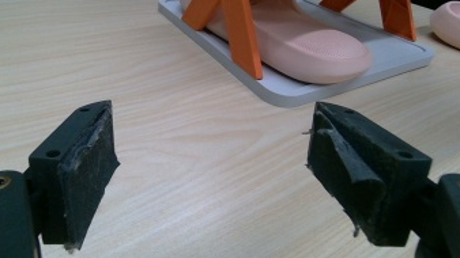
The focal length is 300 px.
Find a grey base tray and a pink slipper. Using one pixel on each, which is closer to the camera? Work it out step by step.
Grey base tray: at (400, 54), depth ≈ 32.2 cm
Pink slipper: at (453, 18), depth ≈ 37.5 cm
Compare the depths: 32.2 < 37.5
Answer: grey base tray
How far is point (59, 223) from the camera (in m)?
0.07
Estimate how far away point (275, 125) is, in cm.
22.7
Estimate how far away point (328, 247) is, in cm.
15.1
